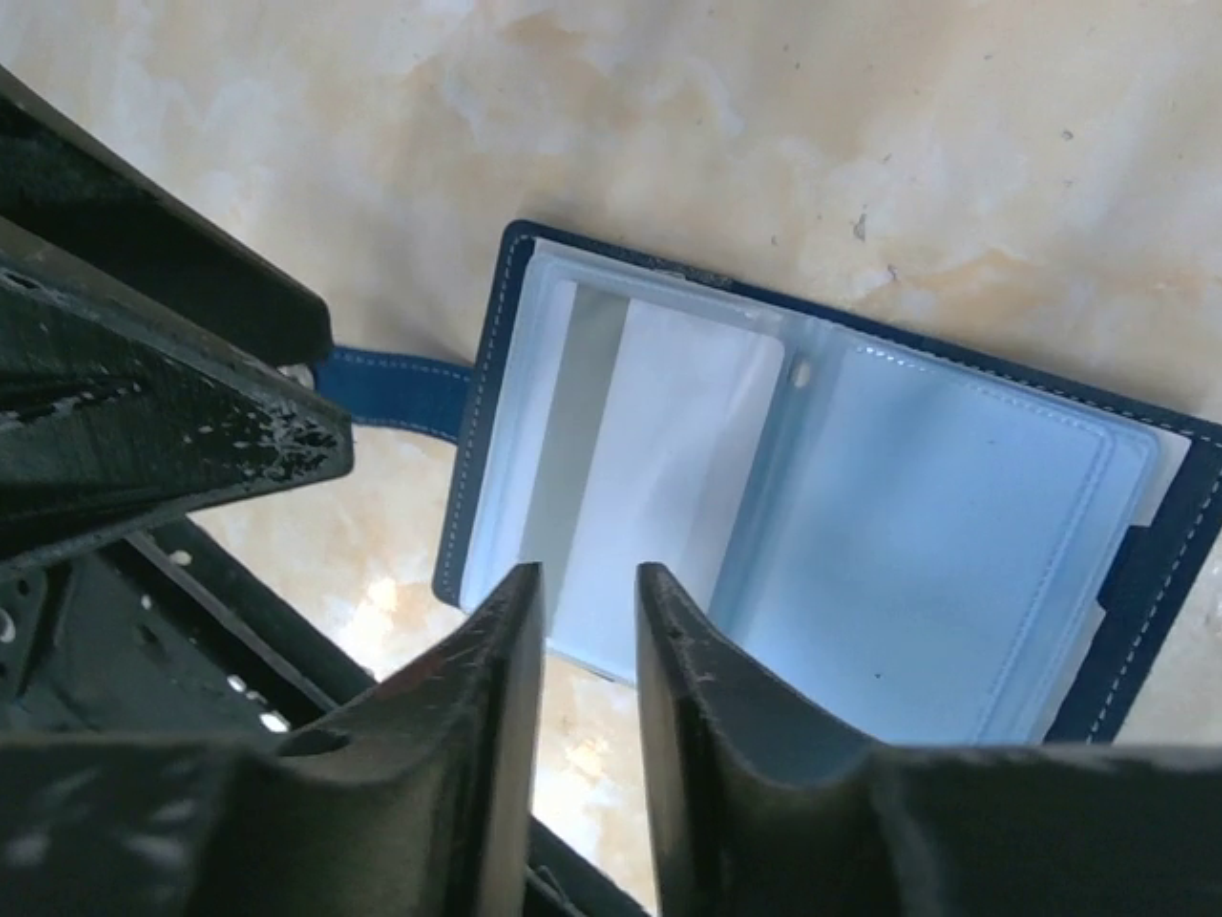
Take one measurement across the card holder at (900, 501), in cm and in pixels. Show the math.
True span ≈ 15.7 cm
Edges: (464, 417), (1166, 624)
Apparent span = √((1166 - 464)² + (624 - 417)²) = 732 px
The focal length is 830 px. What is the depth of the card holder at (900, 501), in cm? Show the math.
Depth = focal length · true span / apparent span = 830 · 15.7 / 732 = 17.8 cm
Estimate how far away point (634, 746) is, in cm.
21.7
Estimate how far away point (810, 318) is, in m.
0.171
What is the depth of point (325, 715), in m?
0.080
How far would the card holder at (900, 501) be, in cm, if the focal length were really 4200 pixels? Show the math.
Depth = focal length · true span / apparent span = 4200 · 15.7 / 732 = 90.1 cm
